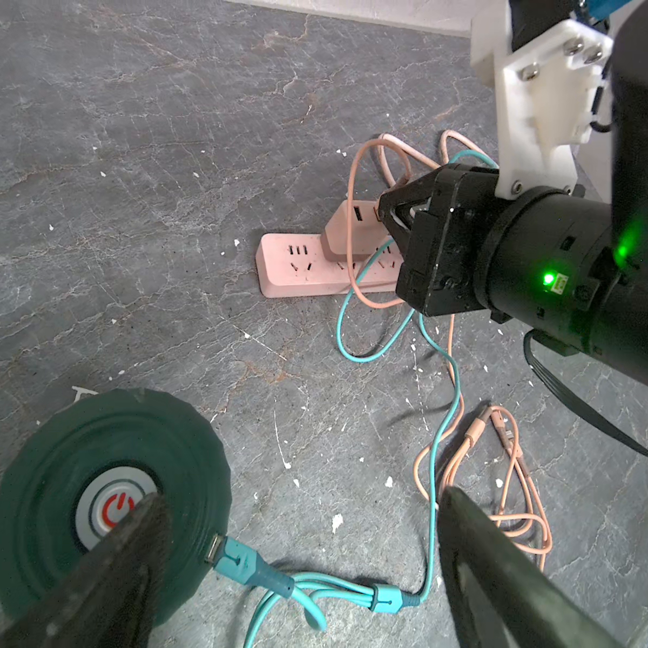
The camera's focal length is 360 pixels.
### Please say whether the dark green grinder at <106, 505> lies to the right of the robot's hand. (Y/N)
N

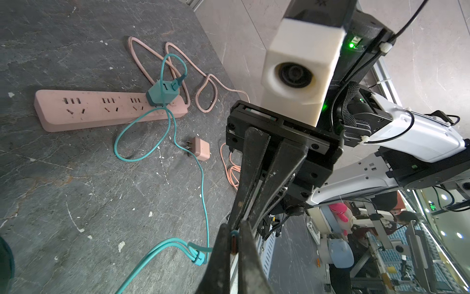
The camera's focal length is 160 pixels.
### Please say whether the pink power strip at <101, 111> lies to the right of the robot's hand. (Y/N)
N

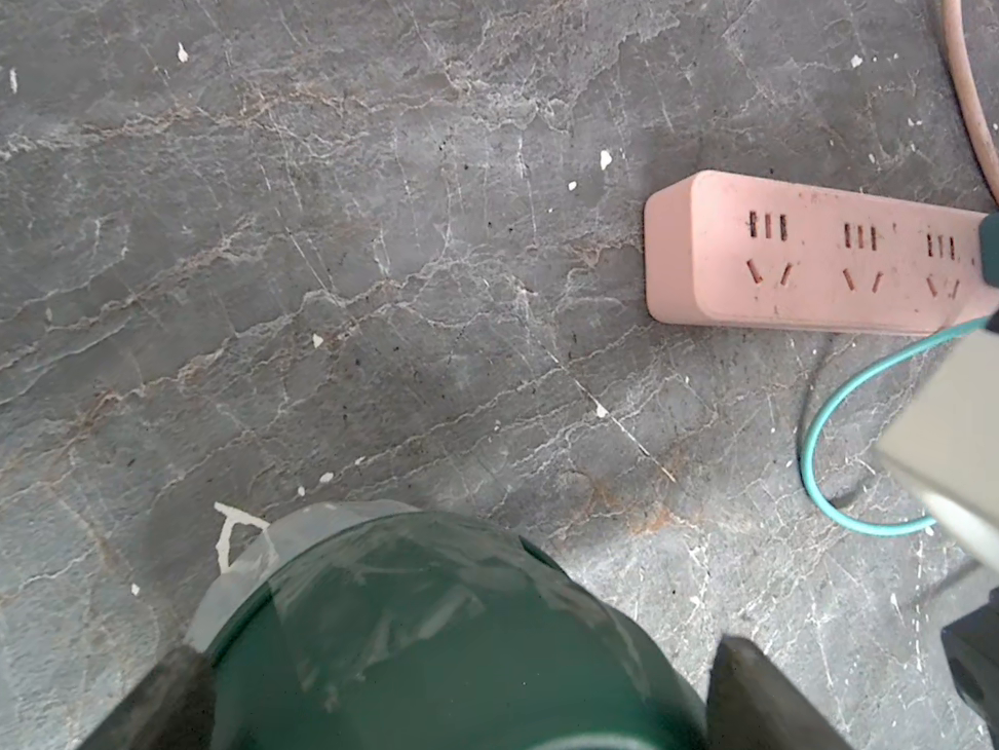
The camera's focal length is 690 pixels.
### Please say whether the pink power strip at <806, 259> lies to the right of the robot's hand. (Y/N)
Y

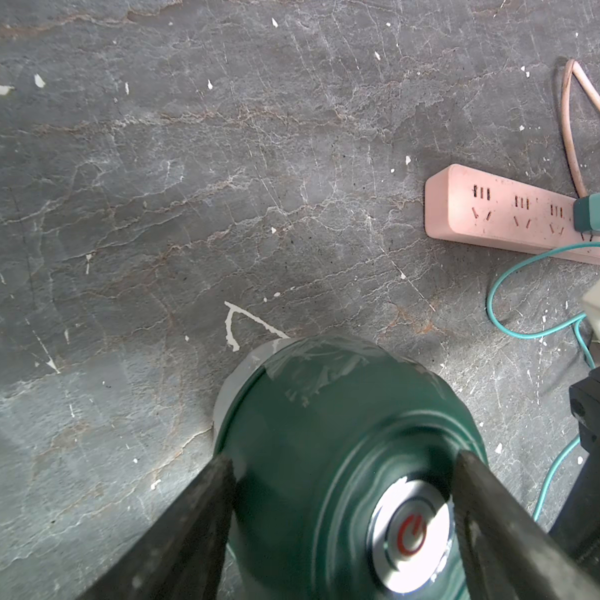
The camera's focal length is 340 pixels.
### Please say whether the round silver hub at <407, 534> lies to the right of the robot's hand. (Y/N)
Y

